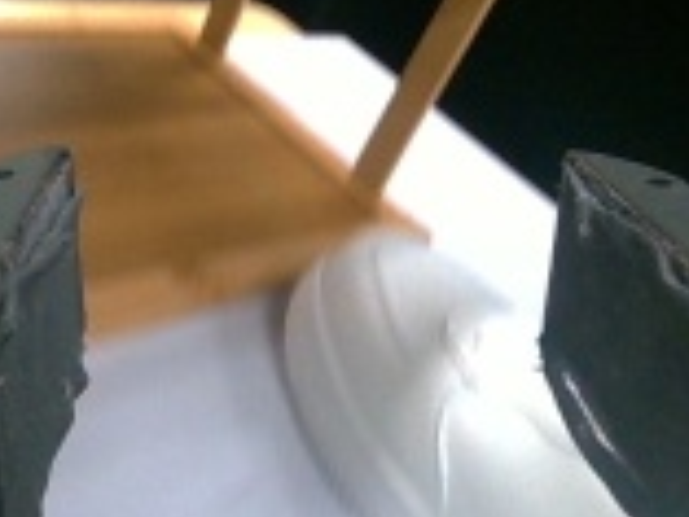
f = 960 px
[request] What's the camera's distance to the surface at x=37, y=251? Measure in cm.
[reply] That's 9.0 cm.
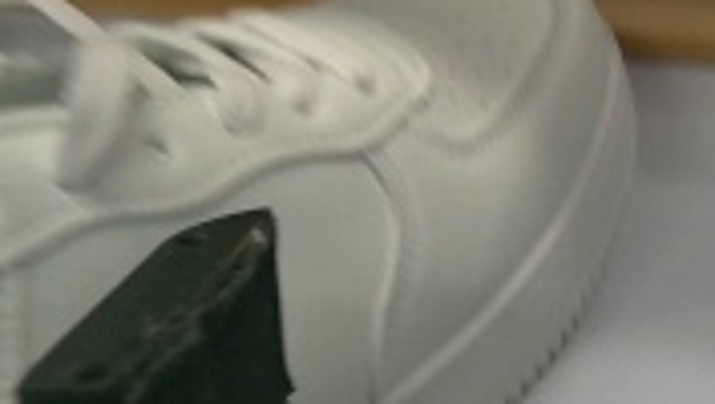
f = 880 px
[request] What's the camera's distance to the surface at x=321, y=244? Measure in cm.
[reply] That's 17.3 cm.
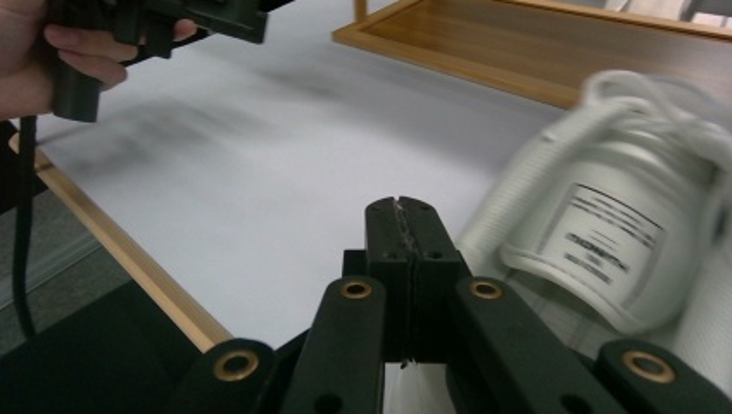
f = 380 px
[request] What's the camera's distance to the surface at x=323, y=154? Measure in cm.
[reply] That's 29.2 cm.
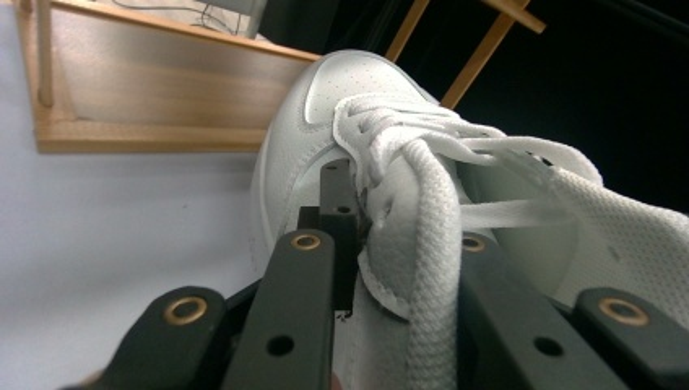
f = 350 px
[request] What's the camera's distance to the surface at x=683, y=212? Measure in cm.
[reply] That's 97.2 cm.
